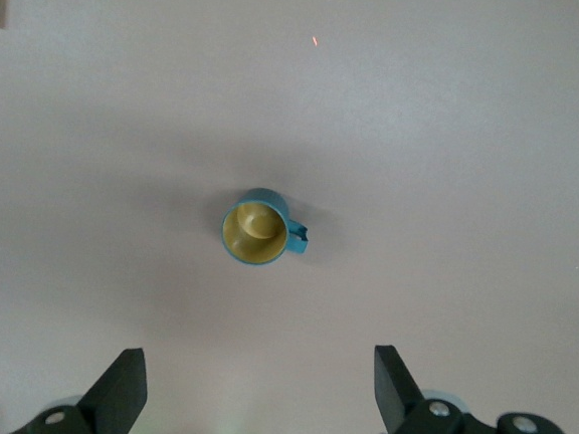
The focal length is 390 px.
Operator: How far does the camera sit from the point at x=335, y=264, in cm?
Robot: About 56.8 centimeters from the camera.
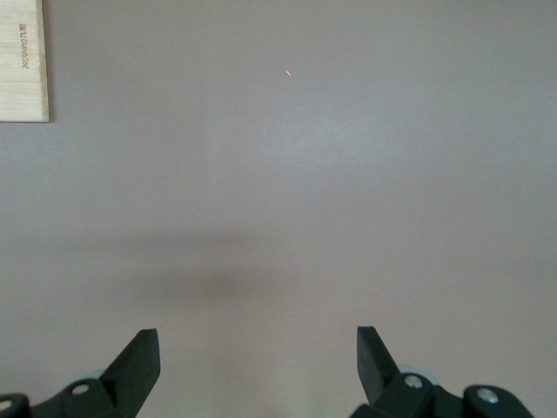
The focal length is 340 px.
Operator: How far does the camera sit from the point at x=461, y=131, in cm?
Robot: About 60.7 centimeters from the camera.
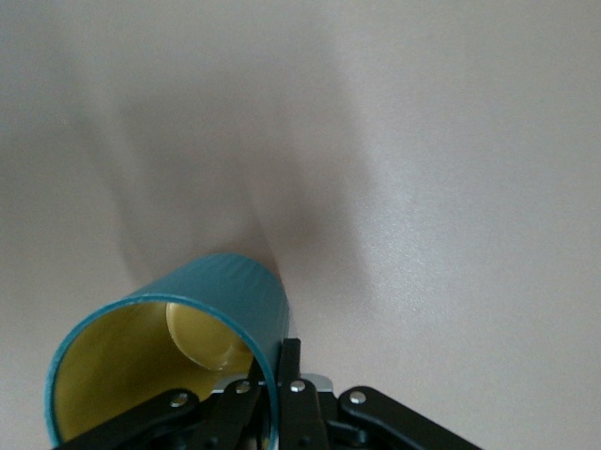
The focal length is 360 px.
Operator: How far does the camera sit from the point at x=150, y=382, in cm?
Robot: About 17.3 centimeters from the camera.
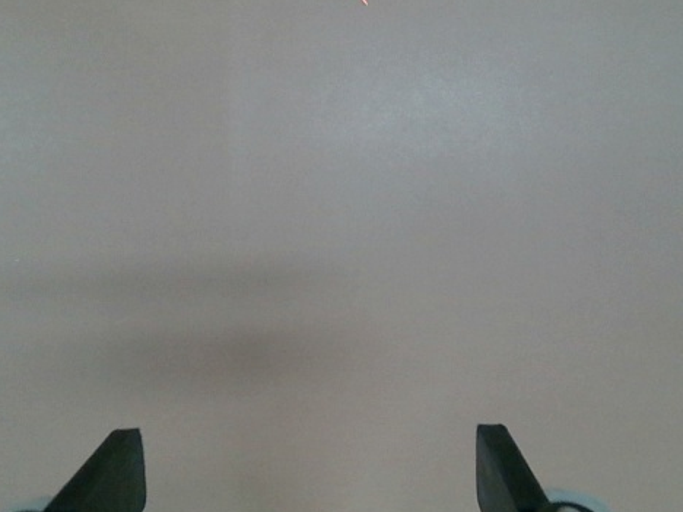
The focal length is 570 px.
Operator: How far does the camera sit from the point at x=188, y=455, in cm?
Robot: About 64.5 centimeters from the camera.
